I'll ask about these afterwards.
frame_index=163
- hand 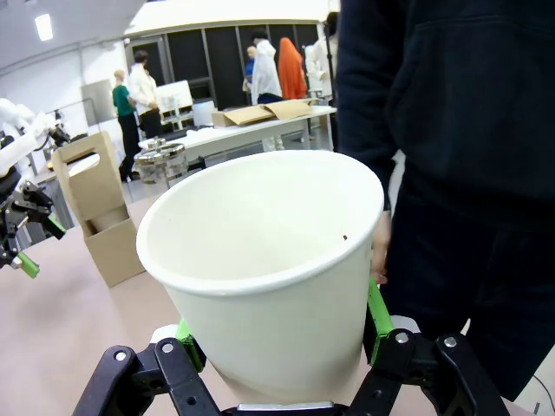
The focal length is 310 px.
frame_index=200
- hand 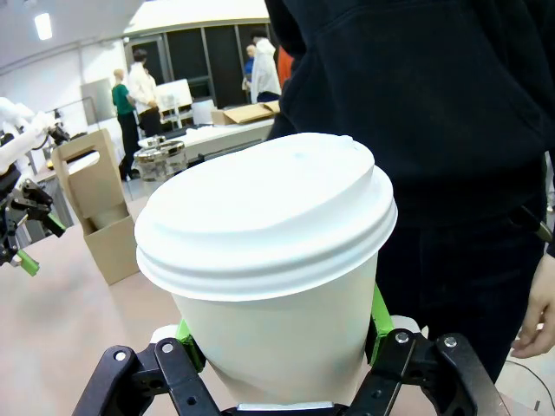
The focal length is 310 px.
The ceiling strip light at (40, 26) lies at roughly 2817 millimetres from the camera.
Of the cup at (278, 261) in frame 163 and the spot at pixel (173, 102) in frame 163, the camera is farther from the spot at pixel (173, 102) in frame 163.
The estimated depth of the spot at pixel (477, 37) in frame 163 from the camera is 200 millimetres.
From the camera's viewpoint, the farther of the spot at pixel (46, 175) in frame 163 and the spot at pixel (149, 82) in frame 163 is the spot at pixel (149, 82) in frame 163.
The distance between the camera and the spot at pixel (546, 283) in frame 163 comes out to 248 millimetres.
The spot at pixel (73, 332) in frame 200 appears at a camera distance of 349 millimetres.
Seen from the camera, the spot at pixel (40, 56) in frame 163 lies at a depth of 4270 millimetres.
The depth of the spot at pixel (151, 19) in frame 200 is 5145 millimetres.
